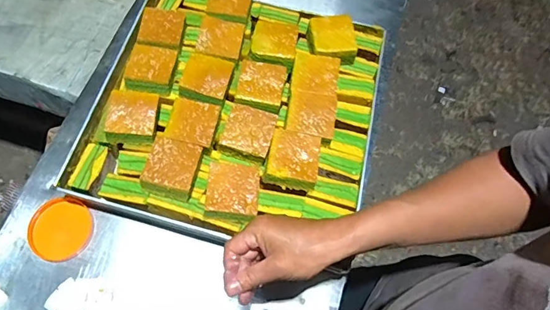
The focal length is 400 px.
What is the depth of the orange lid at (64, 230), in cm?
63.4
